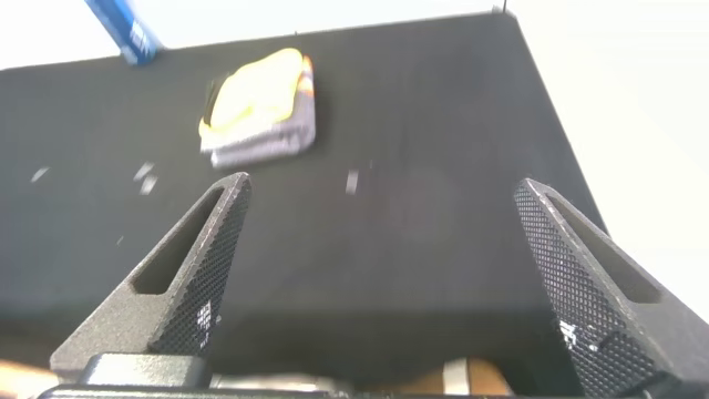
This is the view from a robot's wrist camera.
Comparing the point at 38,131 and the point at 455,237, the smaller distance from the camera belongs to the point at 455,237.
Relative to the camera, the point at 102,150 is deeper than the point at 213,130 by 115 millimetres.
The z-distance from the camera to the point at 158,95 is 698 millimetres.
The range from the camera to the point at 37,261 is 495 millimetres.
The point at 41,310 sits 453 millimetres from the camera.
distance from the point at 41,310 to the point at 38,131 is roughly 423 millimetres
